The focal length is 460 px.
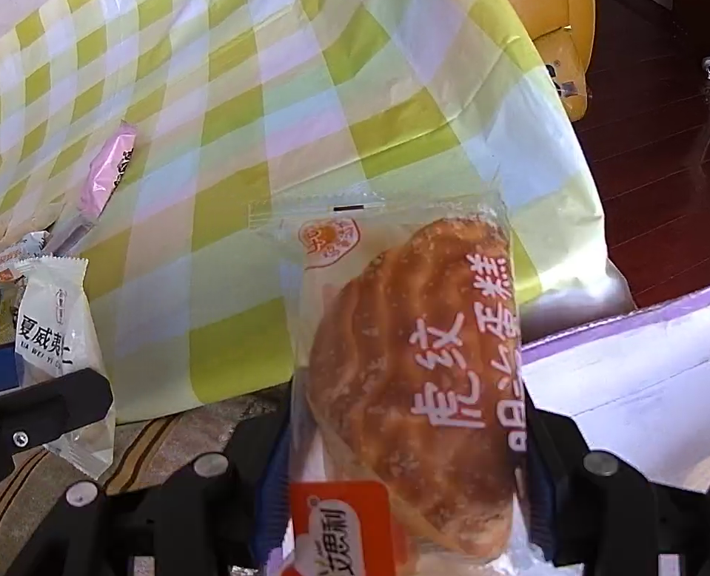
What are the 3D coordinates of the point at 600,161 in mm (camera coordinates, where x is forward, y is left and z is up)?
(960, -591, 306)

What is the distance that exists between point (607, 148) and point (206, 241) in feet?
3.472

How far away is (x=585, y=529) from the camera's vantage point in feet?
0.206

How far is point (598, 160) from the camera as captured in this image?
964 mm

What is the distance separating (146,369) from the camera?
22.4 centimetres

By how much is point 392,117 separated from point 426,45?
53 millimetres

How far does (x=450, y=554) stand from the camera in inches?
3.03

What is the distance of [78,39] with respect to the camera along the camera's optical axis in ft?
1.696

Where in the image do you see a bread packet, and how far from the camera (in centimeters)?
(410, 393), 9.2 centimeters

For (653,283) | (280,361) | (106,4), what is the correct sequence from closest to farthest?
(280,361) → (106,4) → (653,283)

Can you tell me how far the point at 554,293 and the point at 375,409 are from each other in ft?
0.434

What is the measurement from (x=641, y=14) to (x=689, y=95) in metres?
0.604

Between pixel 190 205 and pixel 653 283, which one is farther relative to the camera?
pixel 653 283

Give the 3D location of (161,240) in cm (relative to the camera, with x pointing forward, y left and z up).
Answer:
(27.9, 12.7, 2.9)

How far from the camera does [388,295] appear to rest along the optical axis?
10.3 cm

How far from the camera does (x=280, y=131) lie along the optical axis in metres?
0.301

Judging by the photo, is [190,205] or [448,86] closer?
[448,86]

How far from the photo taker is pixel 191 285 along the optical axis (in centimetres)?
24.5
